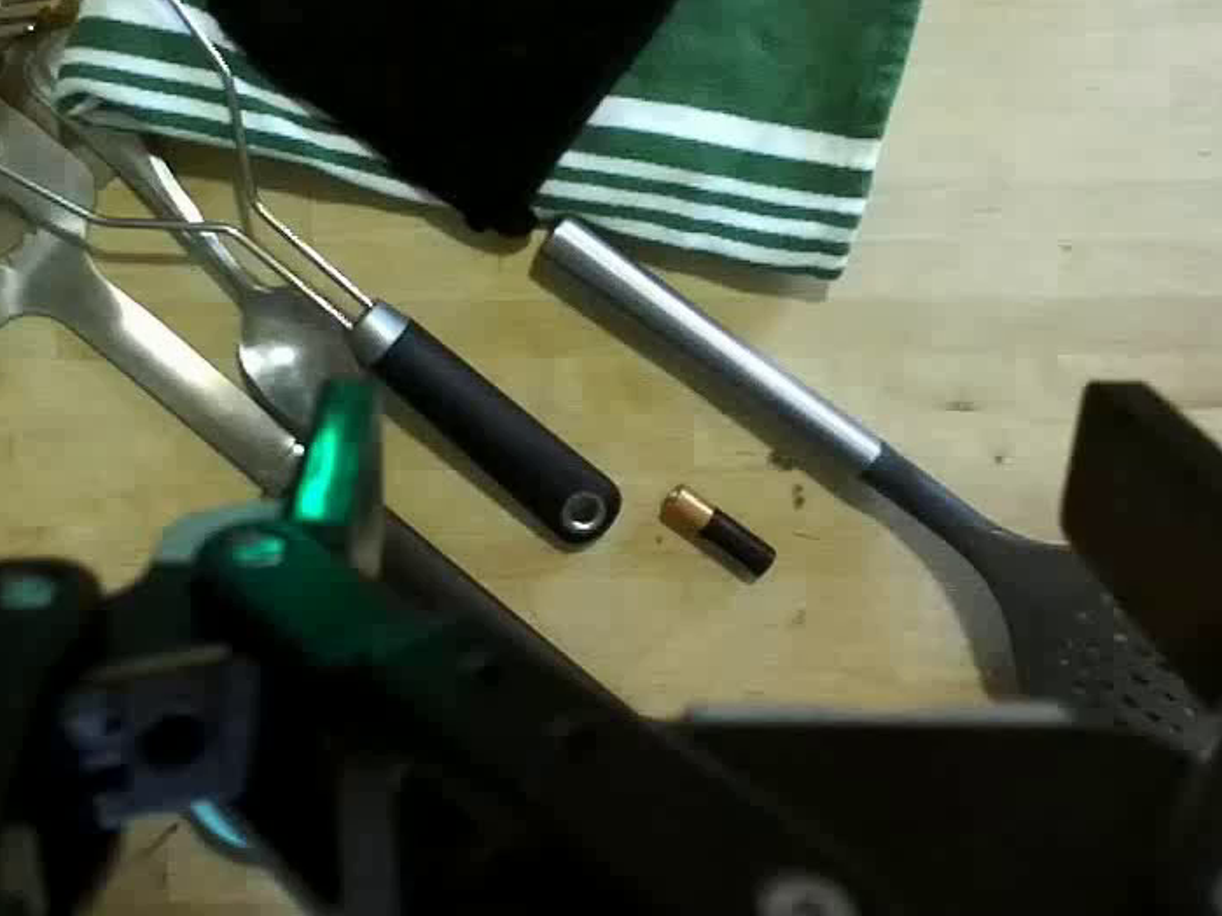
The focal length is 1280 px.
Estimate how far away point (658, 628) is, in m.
0.537
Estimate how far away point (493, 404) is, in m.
0.508
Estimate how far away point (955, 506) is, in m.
0.507
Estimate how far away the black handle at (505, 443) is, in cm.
51.5
